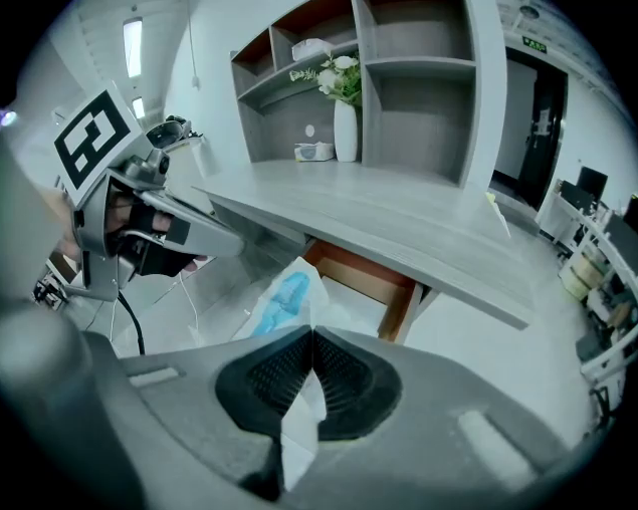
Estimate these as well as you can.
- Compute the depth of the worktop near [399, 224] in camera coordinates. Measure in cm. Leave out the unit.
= 15
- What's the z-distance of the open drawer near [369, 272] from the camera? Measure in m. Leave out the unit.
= 0.26
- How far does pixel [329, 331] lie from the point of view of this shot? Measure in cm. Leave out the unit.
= 10
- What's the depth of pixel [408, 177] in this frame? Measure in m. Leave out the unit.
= 0.29
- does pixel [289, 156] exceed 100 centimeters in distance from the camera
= No
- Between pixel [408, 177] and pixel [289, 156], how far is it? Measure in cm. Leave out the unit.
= 57
